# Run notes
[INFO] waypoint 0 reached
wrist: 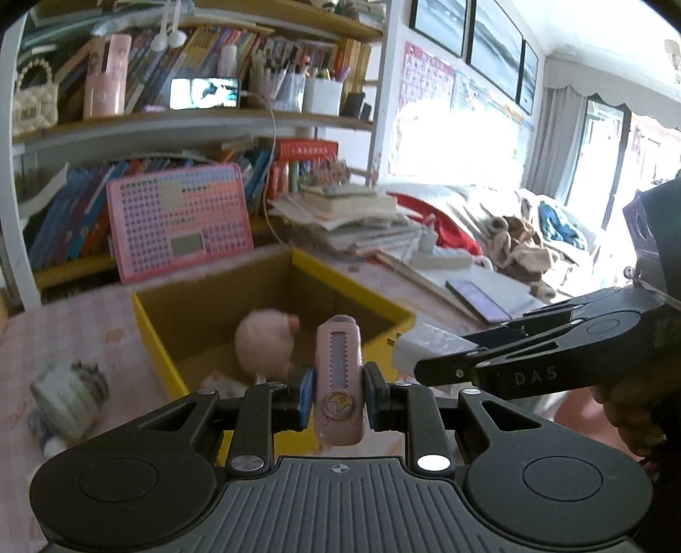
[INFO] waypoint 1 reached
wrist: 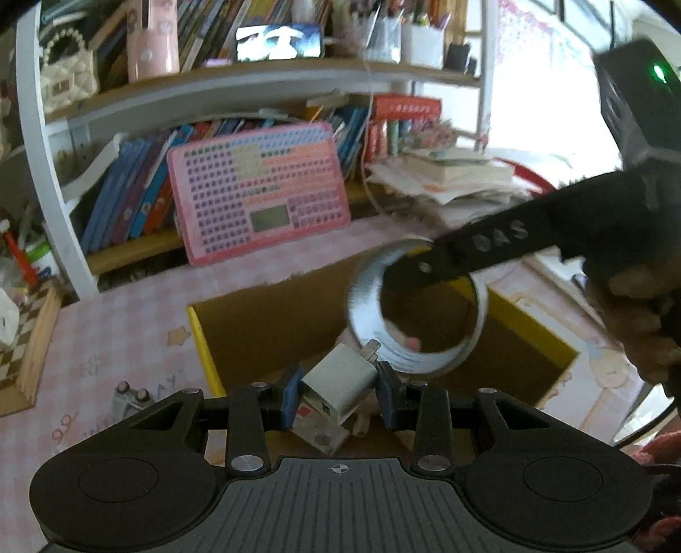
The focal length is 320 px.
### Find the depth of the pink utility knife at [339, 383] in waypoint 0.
Approximately 13.4cm

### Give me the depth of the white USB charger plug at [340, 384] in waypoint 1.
Approximately 12.7cm

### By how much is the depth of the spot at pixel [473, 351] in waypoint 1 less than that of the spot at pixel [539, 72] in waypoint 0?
194.6cm

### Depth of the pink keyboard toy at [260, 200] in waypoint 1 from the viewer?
Approximately 53.5cm

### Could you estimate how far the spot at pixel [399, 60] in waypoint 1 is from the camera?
Approximately 49.6cm

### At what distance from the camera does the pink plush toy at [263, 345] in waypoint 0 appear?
Approximately 34.3cm

